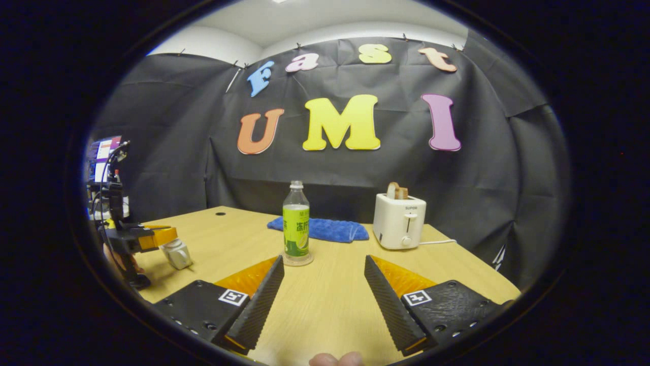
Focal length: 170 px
Weighing the folded blue cloth near <330, 230> against the surface at <232, 295> for camera distance, the nearer is the surface at <232, 295>.
Depth-wise, of the surface at <214, 182> and the coaster near <297, 262>, the nearer is the coaster near <297, 262>.
Looking at the surface at <340, 217> and the white toaster near <399, 221>, the one further back is the surface at <340, 217>.
